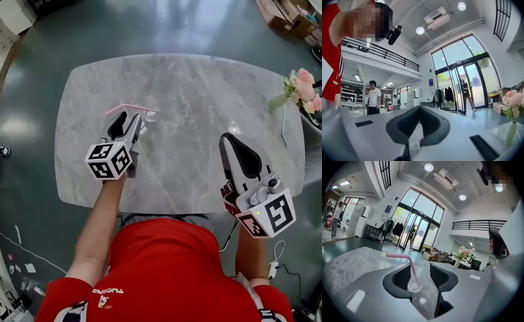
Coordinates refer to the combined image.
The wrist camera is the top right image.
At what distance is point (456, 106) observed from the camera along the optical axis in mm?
2473

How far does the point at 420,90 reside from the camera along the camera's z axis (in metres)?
3.634

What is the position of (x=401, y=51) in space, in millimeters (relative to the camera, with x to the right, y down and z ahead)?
(-1586, -2136, 3438)

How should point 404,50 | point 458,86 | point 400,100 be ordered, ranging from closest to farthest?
point 458,86
point 404,50
point 400,100

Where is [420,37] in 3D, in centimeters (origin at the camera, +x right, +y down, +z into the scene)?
(-15.6, -361.7, 372.2)

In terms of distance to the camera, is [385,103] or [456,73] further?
[385,103]

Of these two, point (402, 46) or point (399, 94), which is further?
point (399, 94)

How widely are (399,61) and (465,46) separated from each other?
440.5cm

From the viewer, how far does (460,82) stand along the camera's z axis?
2.576 meters

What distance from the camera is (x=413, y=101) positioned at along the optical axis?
359.6 centimetres

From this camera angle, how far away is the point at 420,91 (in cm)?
358.5

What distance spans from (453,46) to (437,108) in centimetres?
415.2

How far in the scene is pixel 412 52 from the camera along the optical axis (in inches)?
168.29

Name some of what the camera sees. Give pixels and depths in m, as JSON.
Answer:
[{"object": "person", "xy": [373, 96], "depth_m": 1.554}]

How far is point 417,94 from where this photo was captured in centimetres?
356.1

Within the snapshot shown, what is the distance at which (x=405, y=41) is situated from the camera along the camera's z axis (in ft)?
12.166

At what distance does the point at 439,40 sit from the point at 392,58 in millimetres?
3445

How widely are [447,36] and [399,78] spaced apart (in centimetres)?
463.9
